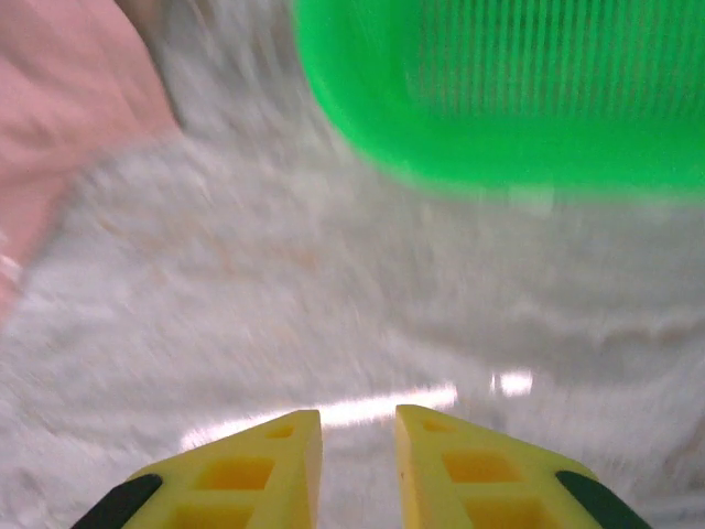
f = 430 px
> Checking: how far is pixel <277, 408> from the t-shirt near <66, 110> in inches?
8.8 inches.
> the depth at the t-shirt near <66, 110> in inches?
10.1 inches.
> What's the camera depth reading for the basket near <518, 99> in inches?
9.3 inches.
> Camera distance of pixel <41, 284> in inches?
10.8 inches.
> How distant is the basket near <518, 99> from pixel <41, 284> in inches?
12.3 inches.
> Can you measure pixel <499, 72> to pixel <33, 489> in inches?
16.0 inches.
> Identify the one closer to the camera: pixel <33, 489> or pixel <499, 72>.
Pixel <499, 72>.
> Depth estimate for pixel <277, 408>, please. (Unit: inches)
10.7 inches.
